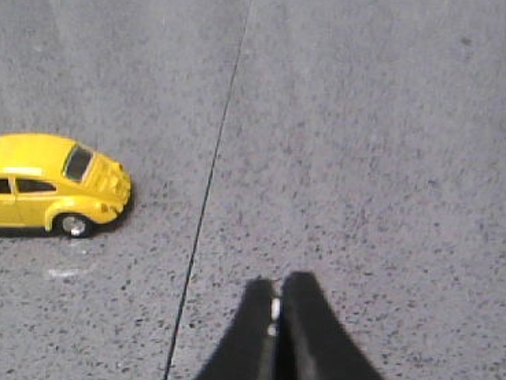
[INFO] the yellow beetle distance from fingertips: 244 mm.
